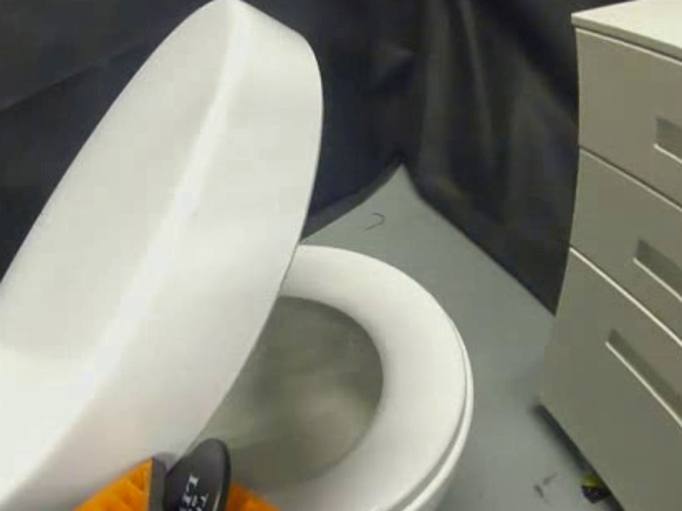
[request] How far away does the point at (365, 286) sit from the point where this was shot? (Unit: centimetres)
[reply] ~41.9 cm
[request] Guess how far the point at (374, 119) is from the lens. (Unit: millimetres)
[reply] ~1168 mm
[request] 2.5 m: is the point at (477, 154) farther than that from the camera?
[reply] no
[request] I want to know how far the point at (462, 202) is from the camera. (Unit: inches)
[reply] ~41.4 in
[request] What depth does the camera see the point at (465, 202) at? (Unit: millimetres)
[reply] ~1050 mm
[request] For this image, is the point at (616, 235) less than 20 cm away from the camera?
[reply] no
